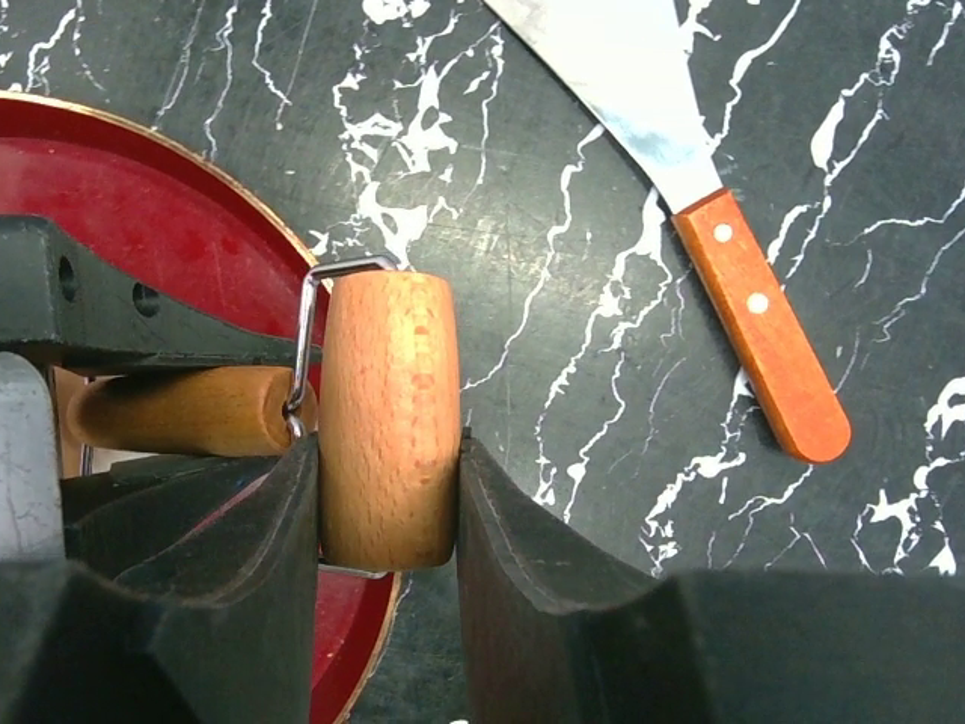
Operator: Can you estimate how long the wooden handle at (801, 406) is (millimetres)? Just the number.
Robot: 114
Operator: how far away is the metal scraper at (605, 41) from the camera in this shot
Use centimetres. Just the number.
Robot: 25.0
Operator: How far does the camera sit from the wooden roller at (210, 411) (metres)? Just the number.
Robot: 0.157
